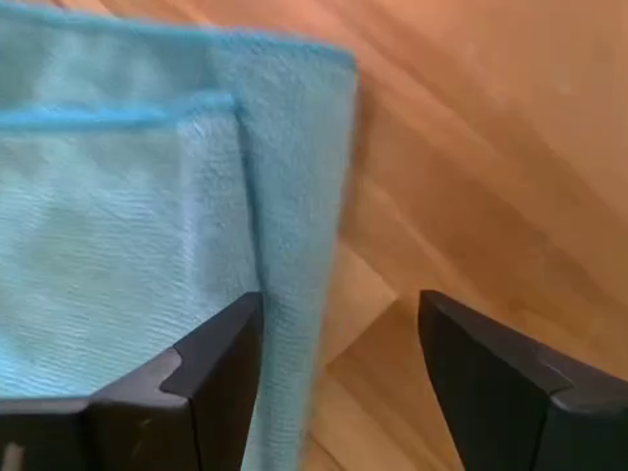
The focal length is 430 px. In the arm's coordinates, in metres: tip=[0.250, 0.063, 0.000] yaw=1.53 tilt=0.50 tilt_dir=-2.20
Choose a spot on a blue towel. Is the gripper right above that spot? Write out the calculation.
Blue towel: at (20, 58)
Where the gripper would land: (358, 299)
Gap right in the image: about -0.122 m
Gap up in the image: about 0.078 m
Image right, in the arm's axes = (cos(yaw), sin(yaw)) = (cos(1.53), sin(1.53)) = (0.041, 0.999)
Image up, in the arm's axes = (-sin(yaw), cos(yaw)) = (-0.999, 0.041)
Move = gap right * image right + gap up * image up = -0.122 * (0.041, 0.999) + 0.078 * (-0.999, 0.041) = (-0.083, -0.119) m
Goal = tip + move = (0.250, 0.063) + (-0.083, -0.119) = (0.167, -0.056) m
Distance to move = sqrt((-0.083)^2 + (-0.119)^2) = 0.145 m
Lined up (within 0.02 m)? 0.145 >= 0.02, so no
